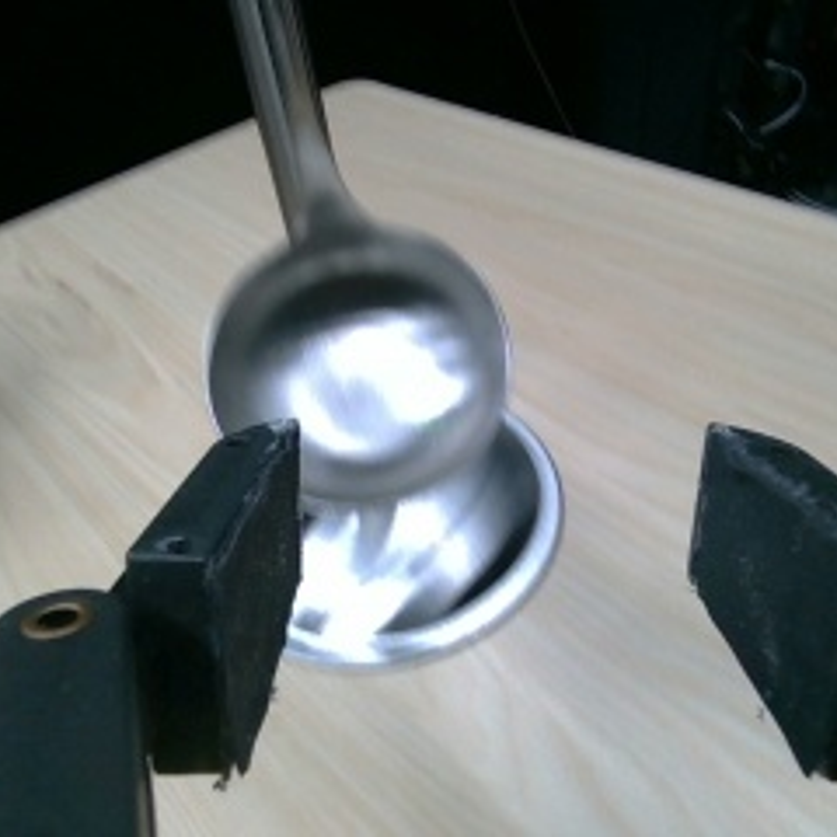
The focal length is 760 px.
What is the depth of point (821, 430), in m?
0.325
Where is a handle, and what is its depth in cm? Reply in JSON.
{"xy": [273, 43], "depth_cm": 19.5}
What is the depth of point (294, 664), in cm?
27.1
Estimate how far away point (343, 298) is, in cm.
18.7
